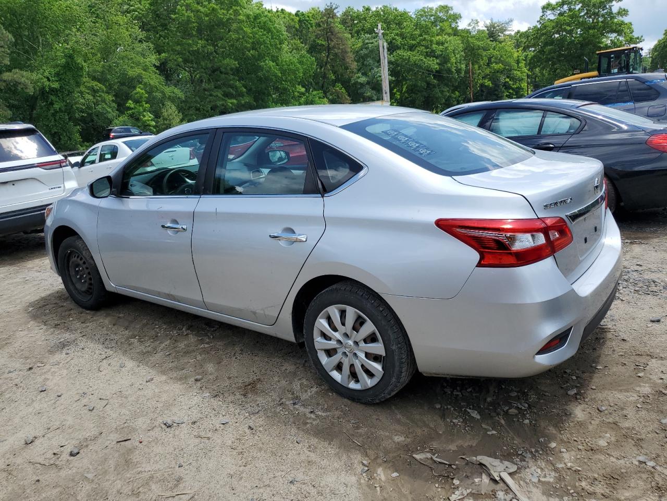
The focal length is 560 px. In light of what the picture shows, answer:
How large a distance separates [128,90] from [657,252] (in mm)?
37068

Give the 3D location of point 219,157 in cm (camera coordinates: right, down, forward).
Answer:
(-75, -61, 367)

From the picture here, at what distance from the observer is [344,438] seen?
2885 millimetres

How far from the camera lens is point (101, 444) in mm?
3012

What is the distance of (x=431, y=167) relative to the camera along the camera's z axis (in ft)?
9.48

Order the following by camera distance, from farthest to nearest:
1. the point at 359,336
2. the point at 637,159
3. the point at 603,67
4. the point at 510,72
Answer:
the point at 510,72 > the point at 603,67 > the point at 637,159 > the point at 359,336

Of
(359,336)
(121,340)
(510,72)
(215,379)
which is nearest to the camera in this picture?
(359,336)

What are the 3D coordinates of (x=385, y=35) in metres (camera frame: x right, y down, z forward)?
(6.64, -27.26, 70.81)

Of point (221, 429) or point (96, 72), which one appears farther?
point (96, 72)

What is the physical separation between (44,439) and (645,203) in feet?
19.2

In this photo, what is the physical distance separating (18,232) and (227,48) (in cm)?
4302

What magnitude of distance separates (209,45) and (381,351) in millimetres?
47733

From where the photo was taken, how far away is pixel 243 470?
271 centimetres

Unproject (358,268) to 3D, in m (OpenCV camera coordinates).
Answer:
(0.13, 0.09, 2.82)

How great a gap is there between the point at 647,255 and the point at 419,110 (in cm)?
286

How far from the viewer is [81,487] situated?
106 inches

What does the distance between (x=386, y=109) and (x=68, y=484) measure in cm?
290

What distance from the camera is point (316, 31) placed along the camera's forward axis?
66.3m

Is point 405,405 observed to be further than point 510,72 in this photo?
No

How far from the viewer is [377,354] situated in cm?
294

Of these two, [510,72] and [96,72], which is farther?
[510,72]

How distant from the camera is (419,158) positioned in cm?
298

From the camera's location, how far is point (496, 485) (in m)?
2.46
